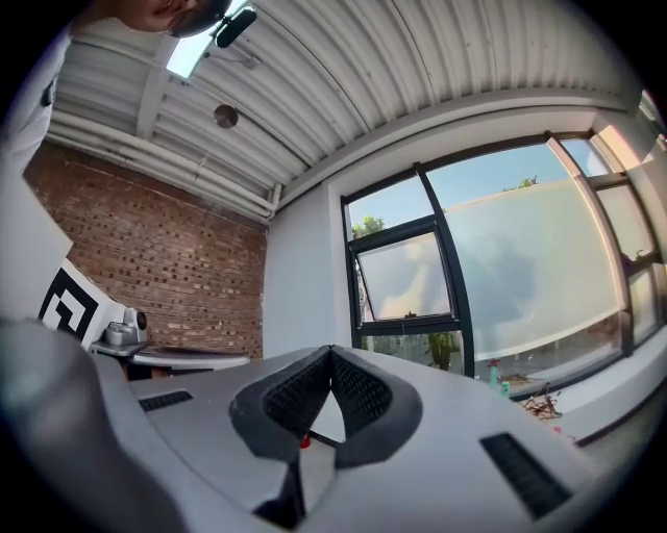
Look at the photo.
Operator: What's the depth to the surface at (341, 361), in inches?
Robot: 3.7 in
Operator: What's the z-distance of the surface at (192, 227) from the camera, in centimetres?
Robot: 133.3 cm
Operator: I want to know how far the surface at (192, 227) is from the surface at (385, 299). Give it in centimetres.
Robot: 221.7 cm
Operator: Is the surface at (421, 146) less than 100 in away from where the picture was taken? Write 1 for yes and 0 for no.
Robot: 1
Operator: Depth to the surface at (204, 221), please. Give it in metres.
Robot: 1.460 m
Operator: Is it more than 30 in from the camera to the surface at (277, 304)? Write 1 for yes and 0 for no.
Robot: 1
